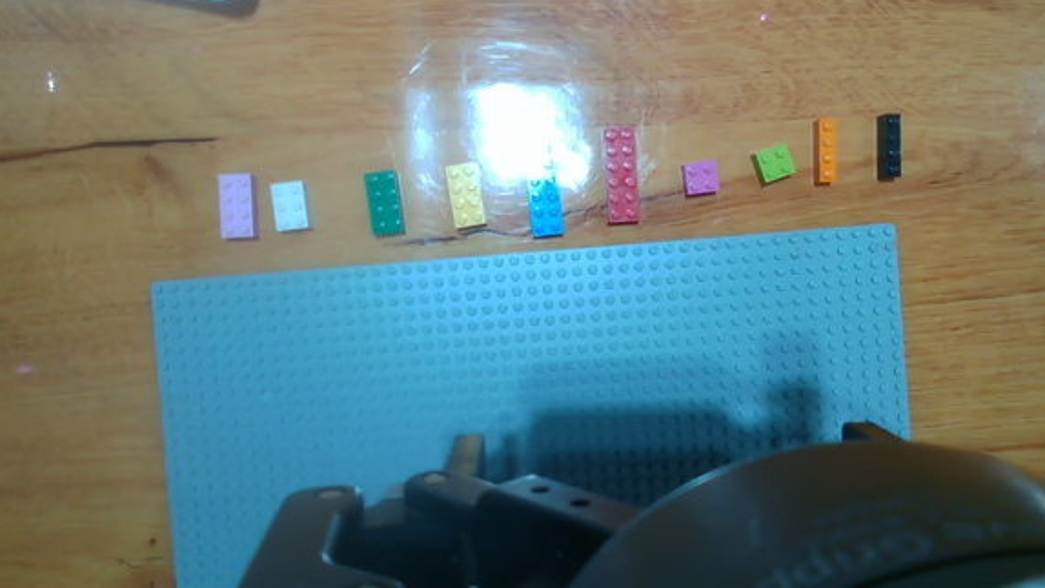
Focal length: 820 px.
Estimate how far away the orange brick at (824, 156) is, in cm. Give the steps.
True span: about 3.2 cm
Opposite edges: (824, 119), (824, 182)
Apparent span = 182 - 119 = 63 px
Distance from the camera = focal length * true span / apparent span = 820 * 3.2 / 63 = 41.7 cm
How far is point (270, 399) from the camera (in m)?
0.43
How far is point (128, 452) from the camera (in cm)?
42.7
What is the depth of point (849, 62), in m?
0.42
